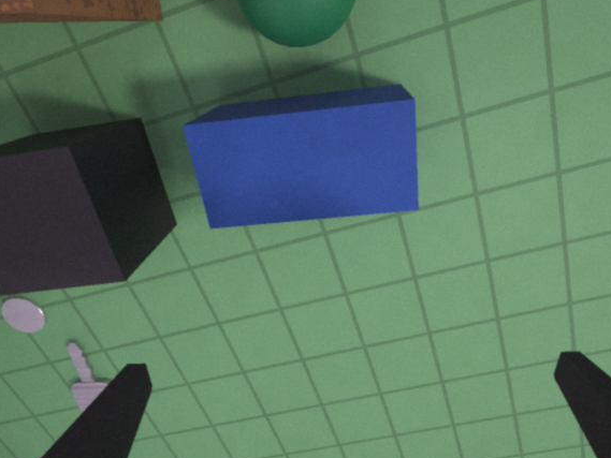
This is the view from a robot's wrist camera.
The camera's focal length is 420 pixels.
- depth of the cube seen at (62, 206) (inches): 5.7
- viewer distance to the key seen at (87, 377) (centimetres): 24.2
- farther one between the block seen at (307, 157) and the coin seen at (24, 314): coin
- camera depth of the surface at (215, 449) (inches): 10.4
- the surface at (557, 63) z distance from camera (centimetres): 15.3
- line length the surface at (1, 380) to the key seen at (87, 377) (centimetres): 5.5
